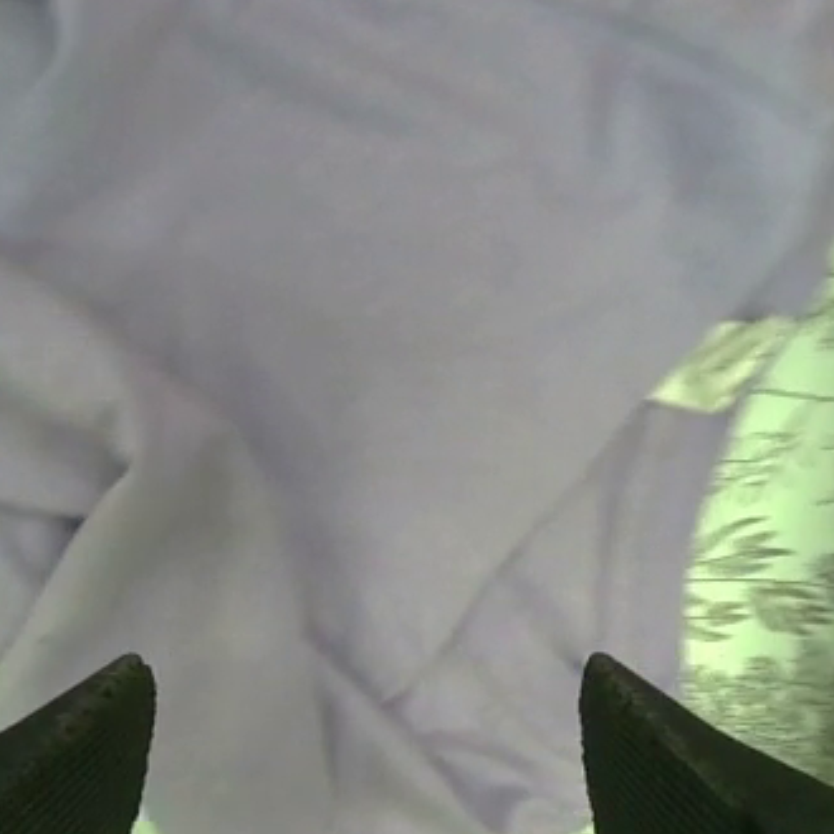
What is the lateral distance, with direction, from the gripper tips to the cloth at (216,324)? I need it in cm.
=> 3.8 left
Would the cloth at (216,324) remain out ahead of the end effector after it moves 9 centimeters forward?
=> Yes.
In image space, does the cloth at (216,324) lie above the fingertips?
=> Yes.
